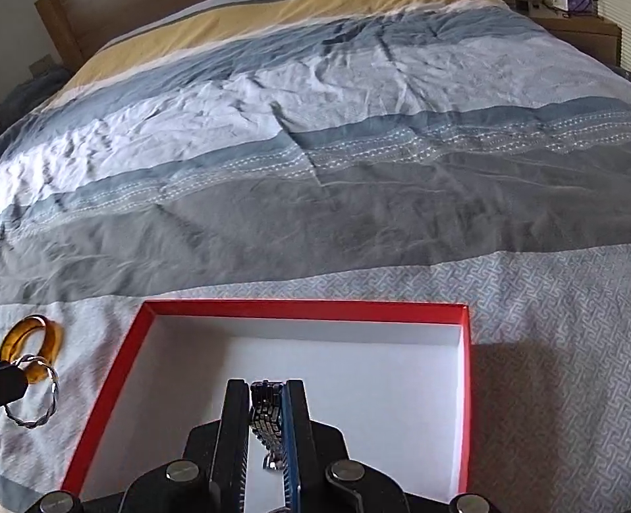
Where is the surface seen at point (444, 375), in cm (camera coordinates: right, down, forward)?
(7.3, 6.4, 21.3)

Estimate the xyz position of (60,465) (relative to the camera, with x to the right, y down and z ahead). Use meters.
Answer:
(-0.176, 0.146, 0.216)

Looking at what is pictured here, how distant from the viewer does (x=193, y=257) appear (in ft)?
1.124

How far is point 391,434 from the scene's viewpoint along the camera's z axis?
0.197 meters

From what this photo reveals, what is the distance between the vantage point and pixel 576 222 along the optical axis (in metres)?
0.271

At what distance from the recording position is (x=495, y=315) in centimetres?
23.0

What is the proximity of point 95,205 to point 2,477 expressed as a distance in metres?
0.370

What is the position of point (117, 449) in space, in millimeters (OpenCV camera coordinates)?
(-121, 120, 210)

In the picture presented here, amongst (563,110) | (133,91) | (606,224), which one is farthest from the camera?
(133,91)

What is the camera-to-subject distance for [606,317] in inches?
8.18

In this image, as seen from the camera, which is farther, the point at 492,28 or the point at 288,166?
the point at 492,28

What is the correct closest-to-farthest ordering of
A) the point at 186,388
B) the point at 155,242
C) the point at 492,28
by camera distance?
the point at 186,388 → the point at 155,242 → the point at 492,28

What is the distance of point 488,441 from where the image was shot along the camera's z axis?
180 mm

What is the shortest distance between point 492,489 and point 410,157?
303 mm

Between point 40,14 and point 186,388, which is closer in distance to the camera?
point 186,388

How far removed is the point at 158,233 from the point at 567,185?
15.47 inches

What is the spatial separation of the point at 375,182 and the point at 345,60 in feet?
1.383

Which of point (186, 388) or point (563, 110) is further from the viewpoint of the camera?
point (563, 110)

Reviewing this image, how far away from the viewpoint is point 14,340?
314 millimetres

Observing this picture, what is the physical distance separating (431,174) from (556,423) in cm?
24.0

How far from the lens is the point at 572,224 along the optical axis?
0.890ft

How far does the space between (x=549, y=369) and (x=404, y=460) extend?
0.097 m

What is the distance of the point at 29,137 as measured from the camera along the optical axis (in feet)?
3.260
